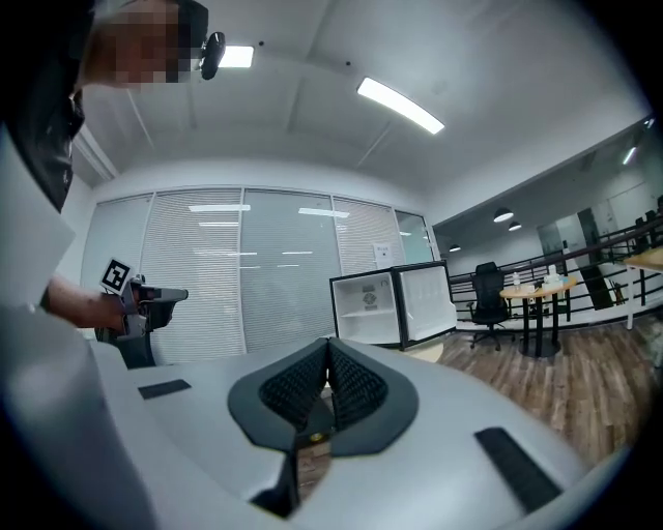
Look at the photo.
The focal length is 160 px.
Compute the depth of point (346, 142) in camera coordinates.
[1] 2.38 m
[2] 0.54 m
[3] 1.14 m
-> [1] 2.38 m
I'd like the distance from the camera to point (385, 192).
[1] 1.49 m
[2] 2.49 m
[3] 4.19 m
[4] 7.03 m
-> [2] 2.49 m
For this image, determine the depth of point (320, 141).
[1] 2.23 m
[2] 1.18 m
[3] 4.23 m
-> [1] 2.23 m
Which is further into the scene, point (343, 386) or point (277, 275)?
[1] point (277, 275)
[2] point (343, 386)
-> [1] point (277, 275)
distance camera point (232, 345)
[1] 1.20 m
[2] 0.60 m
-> [1] 1.20 m
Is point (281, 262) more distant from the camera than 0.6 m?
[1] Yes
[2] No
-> [1] Yes
